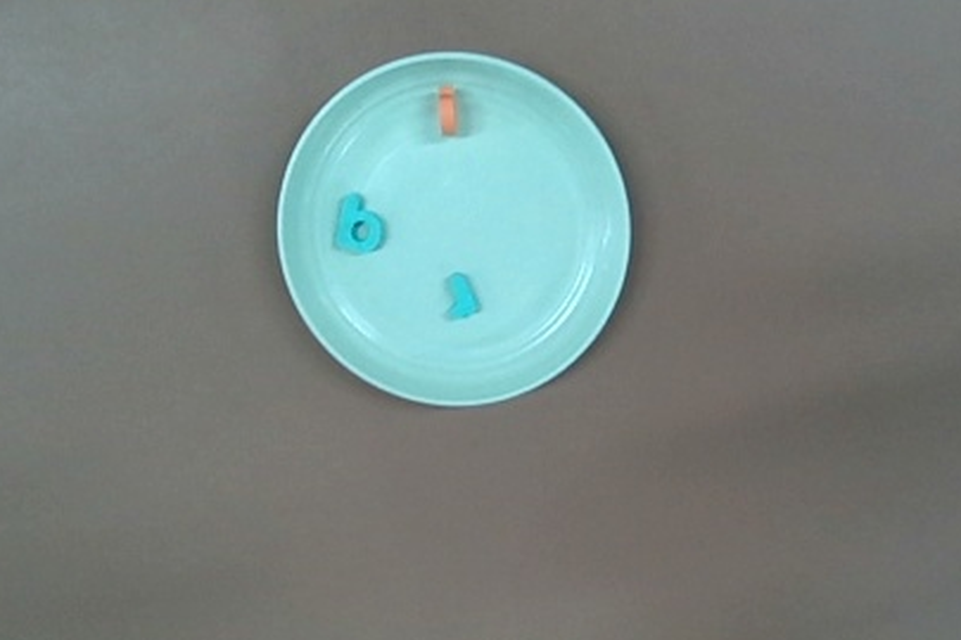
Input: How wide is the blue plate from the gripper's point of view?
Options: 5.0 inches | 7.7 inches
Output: 7.7 inches
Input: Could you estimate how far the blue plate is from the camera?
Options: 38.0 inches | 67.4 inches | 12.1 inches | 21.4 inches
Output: 21.4 inches
